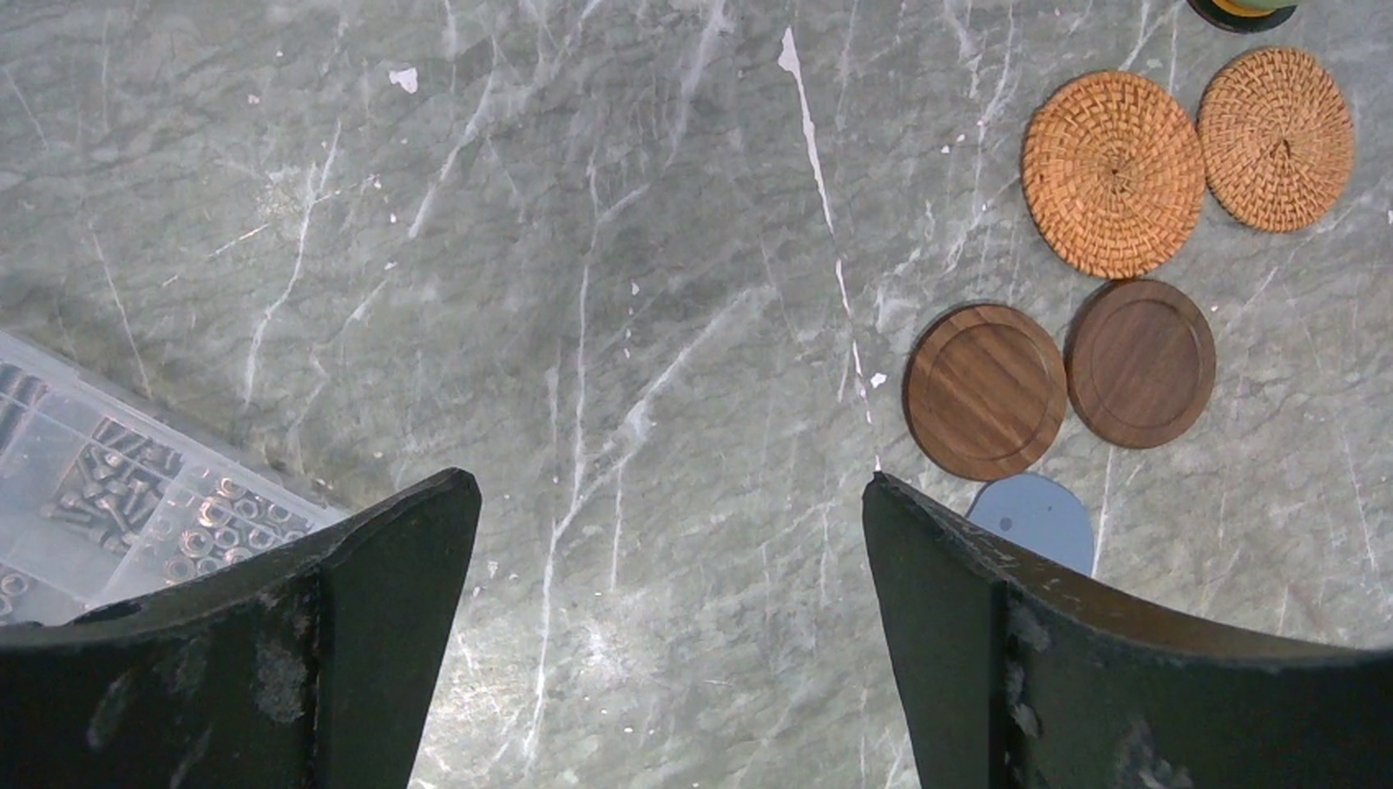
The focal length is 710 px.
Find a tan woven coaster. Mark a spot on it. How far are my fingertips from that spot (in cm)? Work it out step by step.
Where the fingertips would meet: pixel (665, 482), depth ≈ 14.9 cm
Tan woven coaster: pixel (1109, 156), depth ≈ 36.8 cm
Forward = object depth − fingertip depth = 36.8 − 14.9 = 21.9 cm
Right of the fingertips ≈ 22.4 cm
Down from the fingertips ≈ -14.4 cm
Distance = √(forward² + right² + down²) = √(21.9² + 22.4² + (-14.4)²) = 34.5 cm
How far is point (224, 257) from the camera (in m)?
0.30
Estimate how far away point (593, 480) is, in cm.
33.2
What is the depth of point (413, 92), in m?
0.31
